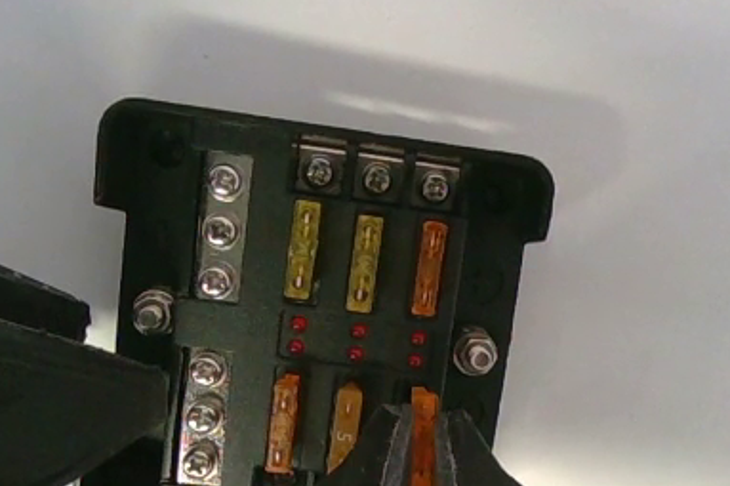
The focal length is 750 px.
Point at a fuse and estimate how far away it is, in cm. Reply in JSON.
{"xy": [361, 290], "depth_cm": 15.2}
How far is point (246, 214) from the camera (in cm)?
15.2
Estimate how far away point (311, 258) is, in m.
0.15
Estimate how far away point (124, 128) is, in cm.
14.3
